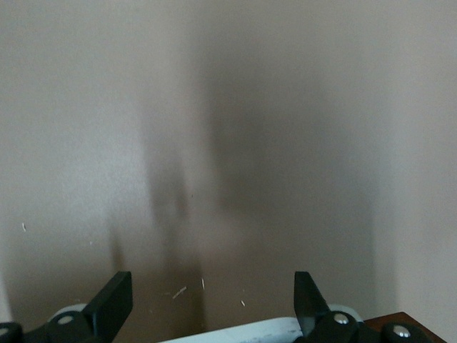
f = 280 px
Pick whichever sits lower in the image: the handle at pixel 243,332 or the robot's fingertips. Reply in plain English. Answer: In the image, the handle at pixel 243,332 appears lower than the robot's fingertips.
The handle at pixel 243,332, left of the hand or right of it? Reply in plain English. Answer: Confirmed: right.
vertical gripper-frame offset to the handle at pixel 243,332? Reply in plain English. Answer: Estimate: 1.2 cm down.
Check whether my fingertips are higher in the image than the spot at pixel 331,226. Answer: No.
